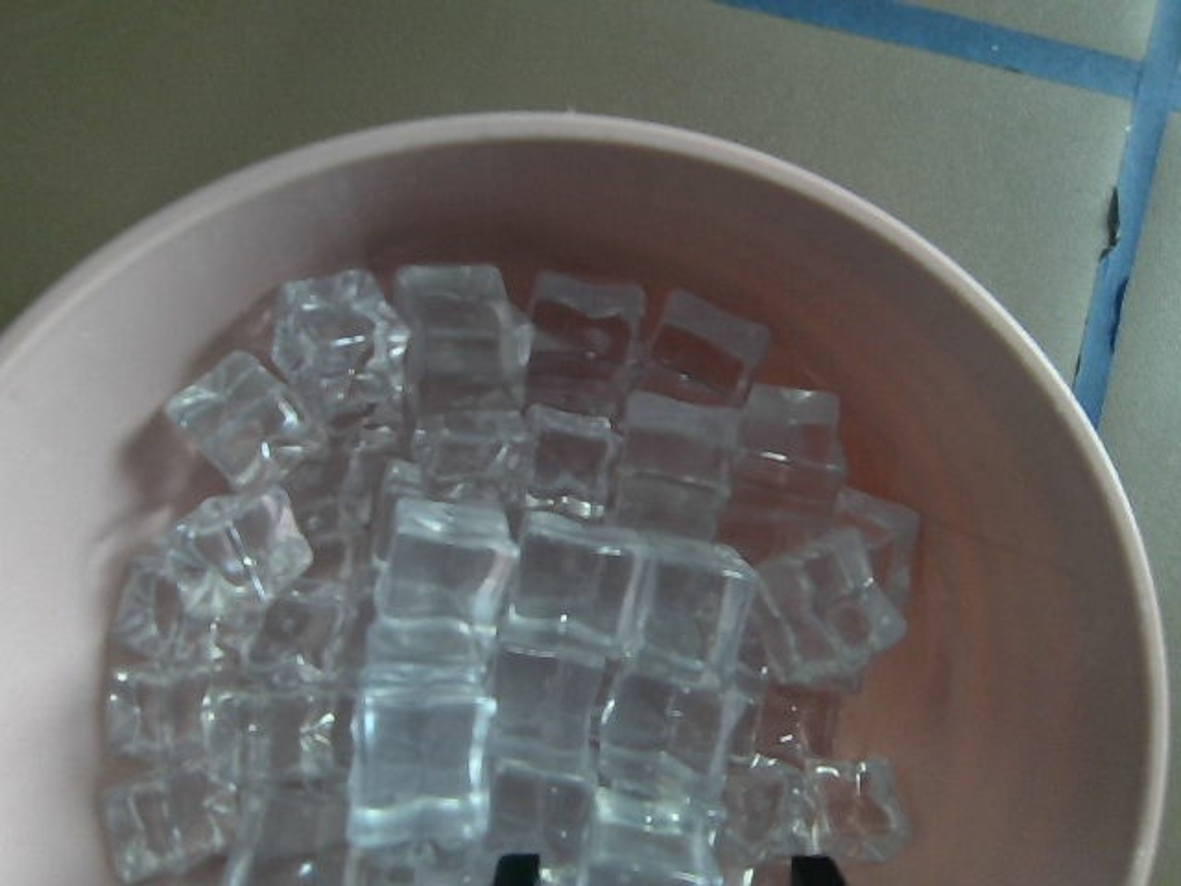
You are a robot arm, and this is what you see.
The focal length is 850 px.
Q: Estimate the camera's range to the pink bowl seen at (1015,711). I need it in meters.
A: 0.165 meters
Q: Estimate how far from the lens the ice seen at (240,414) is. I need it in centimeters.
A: 15.8 centimeters
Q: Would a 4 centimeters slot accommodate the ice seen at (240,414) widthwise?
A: yes
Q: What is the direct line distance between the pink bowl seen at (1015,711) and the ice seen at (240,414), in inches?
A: 6.2 inches
